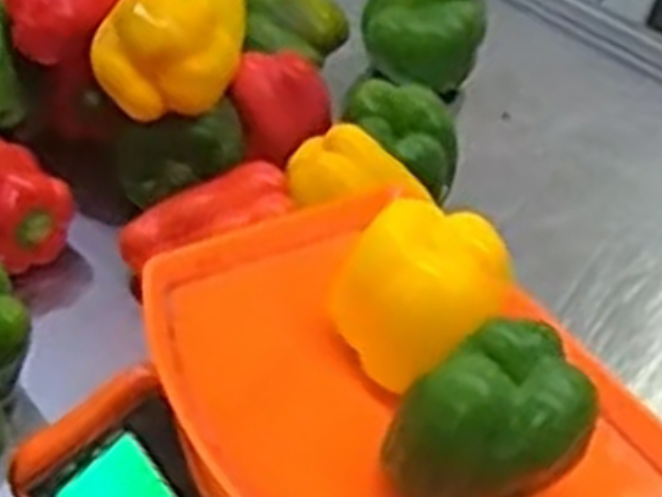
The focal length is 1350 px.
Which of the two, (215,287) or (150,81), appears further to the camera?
(150,81)

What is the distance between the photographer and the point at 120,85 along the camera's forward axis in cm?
87.0

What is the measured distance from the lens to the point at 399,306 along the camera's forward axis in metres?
0.666

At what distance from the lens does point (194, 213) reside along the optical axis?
2.913 feet

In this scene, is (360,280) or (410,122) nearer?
(360,280)

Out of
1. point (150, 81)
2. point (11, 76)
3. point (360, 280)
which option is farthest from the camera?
point (11, 76)

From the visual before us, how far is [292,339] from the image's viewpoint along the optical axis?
73.4 cm

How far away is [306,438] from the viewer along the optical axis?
69.1 centimetres

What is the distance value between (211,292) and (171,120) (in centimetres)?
21.8

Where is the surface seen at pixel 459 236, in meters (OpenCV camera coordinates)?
(0.062, -0.006, 0.690)

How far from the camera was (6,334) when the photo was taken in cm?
76.7

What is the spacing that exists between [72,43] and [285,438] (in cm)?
37.7

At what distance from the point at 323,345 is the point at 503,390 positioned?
148mm

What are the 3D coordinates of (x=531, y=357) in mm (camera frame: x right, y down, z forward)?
(87, 48, 626)

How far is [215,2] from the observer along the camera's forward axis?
2.983ft

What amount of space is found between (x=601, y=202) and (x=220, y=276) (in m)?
0.417

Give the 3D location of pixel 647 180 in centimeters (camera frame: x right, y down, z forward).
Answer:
(23.8, -5.4, 109.6)

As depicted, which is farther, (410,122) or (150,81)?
(410,122)

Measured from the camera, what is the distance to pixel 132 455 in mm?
719

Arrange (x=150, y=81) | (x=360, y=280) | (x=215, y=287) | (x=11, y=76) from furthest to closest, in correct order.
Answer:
(x=11, y=76), (x=150, y=81), (x=215, y=287), (x=360, y=280)

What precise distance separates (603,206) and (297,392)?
0.433 metres

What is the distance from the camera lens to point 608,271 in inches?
40.11

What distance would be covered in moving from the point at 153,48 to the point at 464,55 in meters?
0.343
